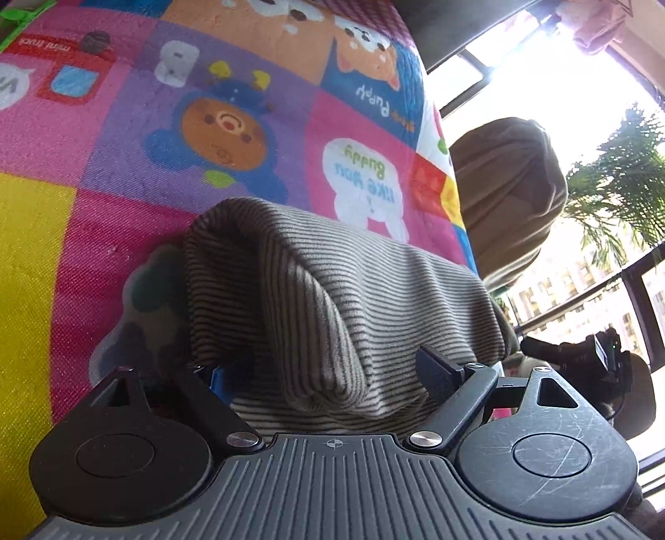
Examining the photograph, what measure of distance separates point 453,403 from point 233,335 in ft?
0.326

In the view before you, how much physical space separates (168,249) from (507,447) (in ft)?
0.573

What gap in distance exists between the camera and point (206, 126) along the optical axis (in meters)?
0.218

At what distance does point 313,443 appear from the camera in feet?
0.199

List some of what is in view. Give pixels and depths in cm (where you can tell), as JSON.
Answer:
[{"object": "bright window", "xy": [561, 83]}, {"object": "colourful blanket", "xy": [125, 175], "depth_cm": 14.9}]

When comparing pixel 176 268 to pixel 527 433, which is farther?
pixel 176 268

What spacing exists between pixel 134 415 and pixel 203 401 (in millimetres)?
20

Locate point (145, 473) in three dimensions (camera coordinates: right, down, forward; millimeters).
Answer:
(-37, 39, 45)

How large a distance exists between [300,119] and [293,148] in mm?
38

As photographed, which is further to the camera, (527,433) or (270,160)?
(270,160)

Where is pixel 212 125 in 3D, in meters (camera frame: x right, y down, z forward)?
(-0.098, -0.123, 0.222)

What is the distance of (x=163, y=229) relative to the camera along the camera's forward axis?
6.32 inches

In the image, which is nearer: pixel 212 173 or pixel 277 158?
pixel 212 173

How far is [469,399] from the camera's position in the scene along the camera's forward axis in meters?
0.076

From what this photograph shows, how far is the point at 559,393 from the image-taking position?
7.3 centimetres

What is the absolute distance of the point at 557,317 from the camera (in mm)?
1698

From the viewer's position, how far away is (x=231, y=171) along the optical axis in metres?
0.220

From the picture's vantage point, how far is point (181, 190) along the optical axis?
17.8 cm
